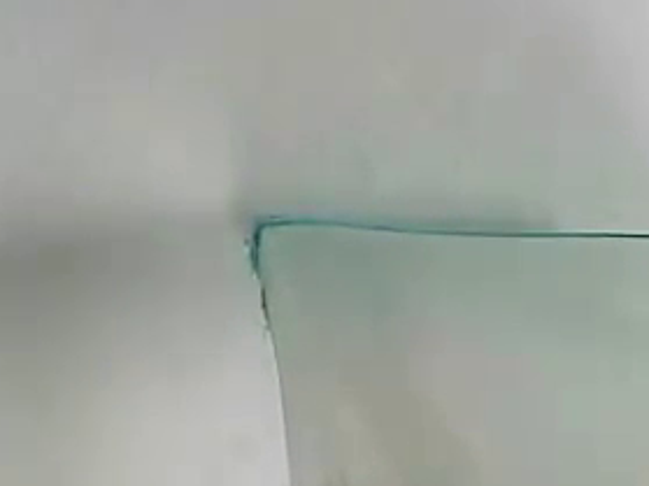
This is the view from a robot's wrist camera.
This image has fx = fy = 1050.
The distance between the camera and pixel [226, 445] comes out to 0.300 m.
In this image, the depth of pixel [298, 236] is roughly 0.312 m.
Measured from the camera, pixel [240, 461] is 0.299 m away.
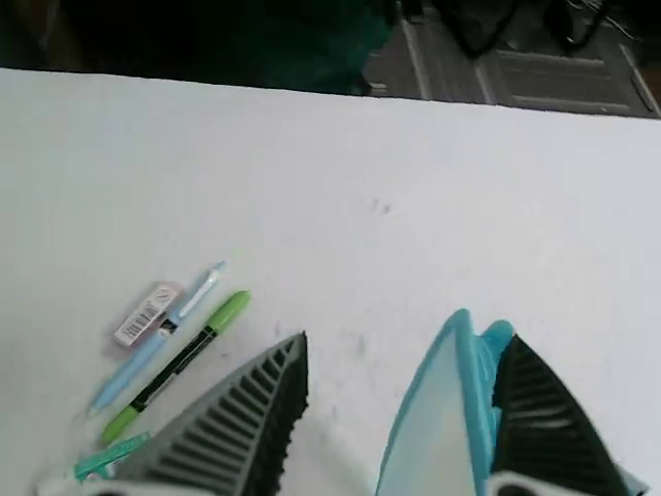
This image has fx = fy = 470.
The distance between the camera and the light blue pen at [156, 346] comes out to 0.343 m.
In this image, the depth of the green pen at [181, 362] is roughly 0.339 m.
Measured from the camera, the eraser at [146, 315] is 0.346 m away.
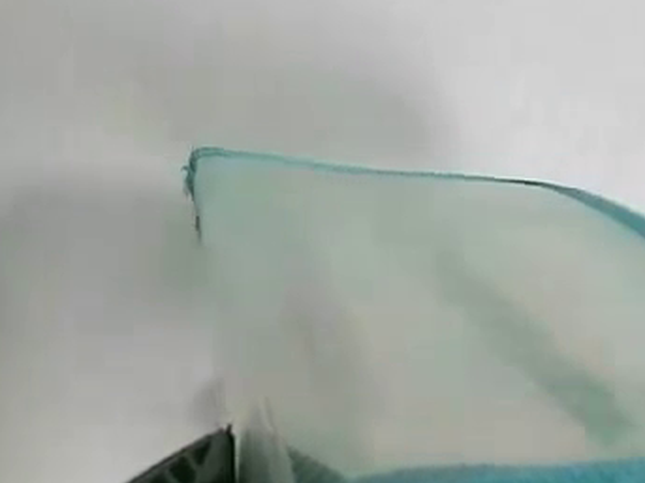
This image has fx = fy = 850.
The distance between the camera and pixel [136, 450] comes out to 0.312 m.
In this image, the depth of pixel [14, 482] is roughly 0.301 m.
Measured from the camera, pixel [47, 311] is 0.320 m away.
